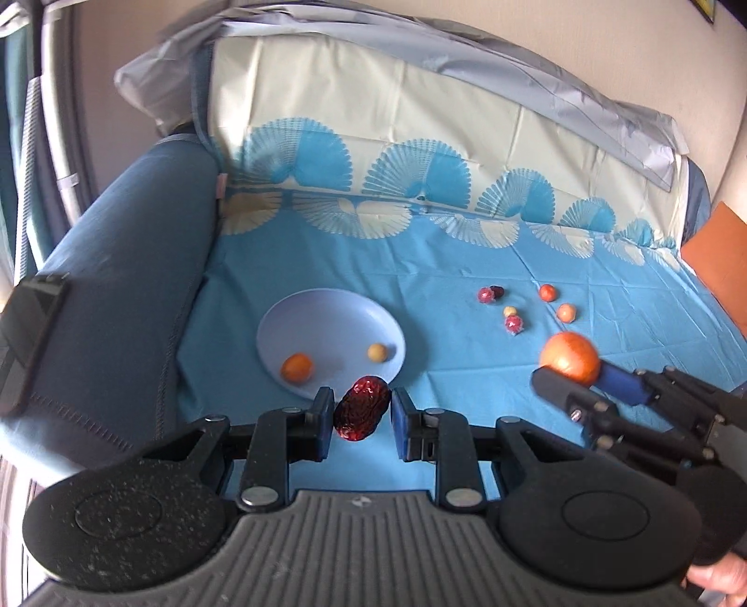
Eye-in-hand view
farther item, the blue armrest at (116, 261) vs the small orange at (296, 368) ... small orange
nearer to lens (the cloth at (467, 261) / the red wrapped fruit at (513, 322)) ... red wrapped fruit
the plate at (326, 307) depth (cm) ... 52.5
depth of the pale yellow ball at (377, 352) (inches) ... 18.3
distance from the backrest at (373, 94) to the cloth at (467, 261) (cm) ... 41.5
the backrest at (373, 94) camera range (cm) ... 64.3
